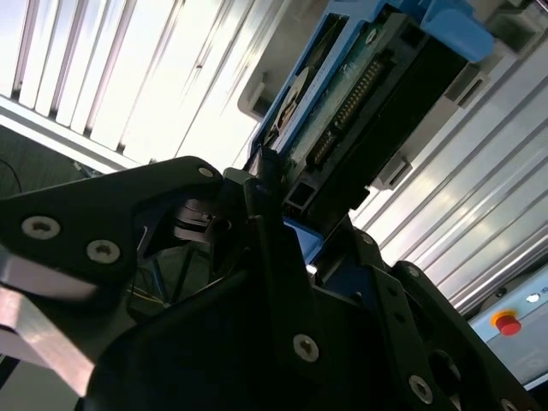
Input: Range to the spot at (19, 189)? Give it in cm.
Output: The spot at (19, 189) sits about 140.1cm away.
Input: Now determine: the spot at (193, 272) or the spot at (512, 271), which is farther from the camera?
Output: The spot at (193, 272) is deeper.
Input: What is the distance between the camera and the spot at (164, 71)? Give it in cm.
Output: 35.4cm from the camera.
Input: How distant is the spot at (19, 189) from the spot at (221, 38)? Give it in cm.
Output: About 146.9cm.
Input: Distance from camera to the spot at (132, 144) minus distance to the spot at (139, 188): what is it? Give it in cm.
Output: 30.6cm farther.
